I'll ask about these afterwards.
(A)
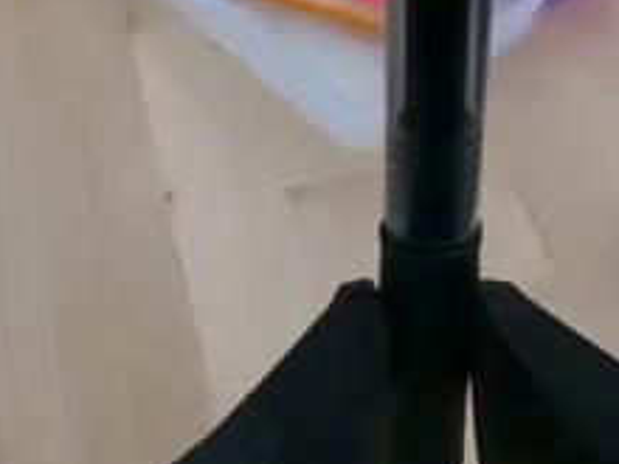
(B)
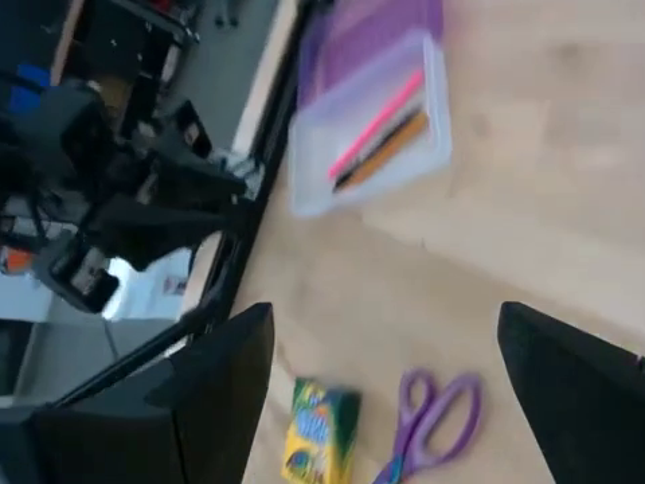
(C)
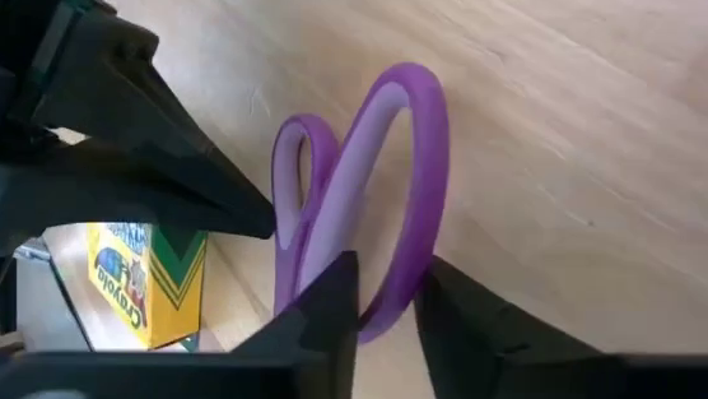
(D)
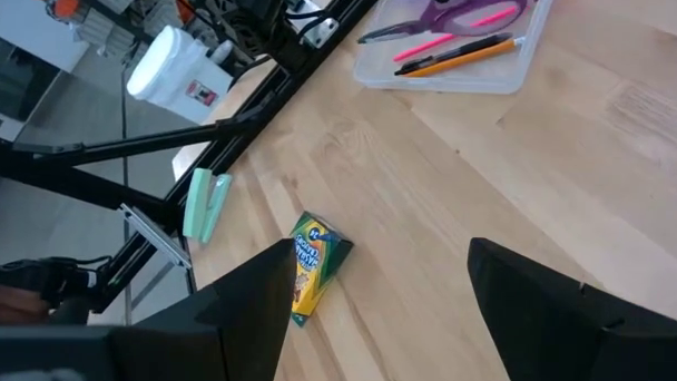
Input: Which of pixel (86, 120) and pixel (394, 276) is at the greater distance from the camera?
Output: Pixel (86, 120)
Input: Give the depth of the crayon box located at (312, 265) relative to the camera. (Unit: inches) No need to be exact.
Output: Approx. 16 inches
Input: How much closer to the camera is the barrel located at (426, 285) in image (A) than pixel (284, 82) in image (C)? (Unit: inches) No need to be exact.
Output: 2 inches
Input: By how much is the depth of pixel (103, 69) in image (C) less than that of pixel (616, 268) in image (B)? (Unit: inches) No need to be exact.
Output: 6 inches
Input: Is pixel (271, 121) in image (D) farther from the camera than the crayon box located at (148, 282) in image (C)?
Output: Yes
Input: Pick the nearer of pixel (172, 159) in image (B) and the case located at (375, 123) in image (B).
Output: Pixel (172, 159) in image (B)
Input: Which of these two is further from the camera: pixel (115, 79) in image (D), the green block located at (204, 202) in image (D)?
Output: Pixel (115, 79) in image (D)
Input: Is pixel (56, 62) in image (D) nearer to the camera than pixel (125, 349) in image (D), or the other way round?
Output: Pixel (125, 349) in image (D)
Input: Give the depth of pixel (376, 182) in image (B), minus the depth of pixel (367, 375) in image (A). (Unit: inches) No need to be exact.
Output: 15 inches
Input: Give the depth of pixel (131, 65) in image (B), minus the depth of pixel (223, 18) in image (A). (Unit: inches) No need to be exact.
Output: 136 inches
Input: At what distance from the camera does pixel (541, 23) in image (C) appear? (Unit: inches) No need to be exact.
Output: Approx. 4 inches
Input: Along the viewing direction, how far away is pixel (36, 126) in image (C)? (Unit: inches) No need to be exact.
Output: Approx. 4 inches
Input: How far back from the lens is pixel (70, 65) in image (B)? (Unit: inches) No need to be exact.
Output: Approx. 143 inches
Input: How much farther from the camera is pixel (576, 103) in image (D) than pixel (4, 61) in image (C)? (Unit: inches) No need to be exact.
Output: 9 inches
